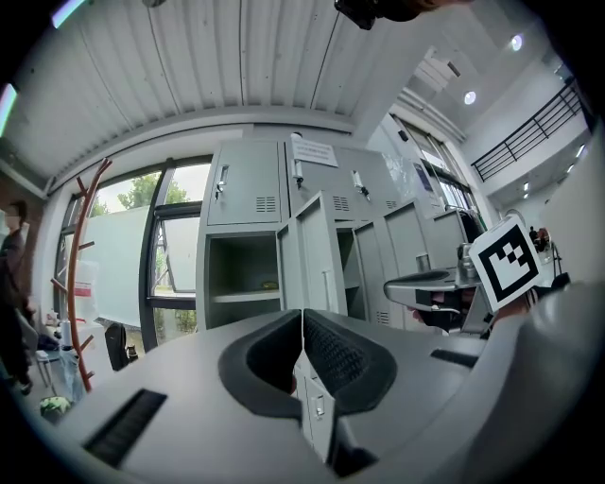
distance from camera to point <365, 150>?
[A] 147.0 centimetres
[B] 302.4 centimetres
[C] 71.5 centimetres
[C]
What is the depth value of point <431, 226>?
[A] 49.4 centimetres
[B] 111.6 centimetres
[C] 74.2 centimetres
[A]
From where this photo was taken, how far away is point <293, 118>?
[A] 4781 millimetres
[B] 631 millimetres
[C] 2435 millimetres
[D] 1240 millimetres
[D]
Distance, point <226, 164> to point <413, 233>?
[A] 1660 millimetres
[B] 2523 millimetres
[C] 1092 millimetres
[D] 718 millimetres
[D]
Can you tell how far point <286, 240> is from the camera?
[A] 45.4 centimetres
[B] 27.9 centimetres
[A]
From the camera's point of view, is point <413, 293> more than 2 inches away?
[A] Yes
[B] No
[A]
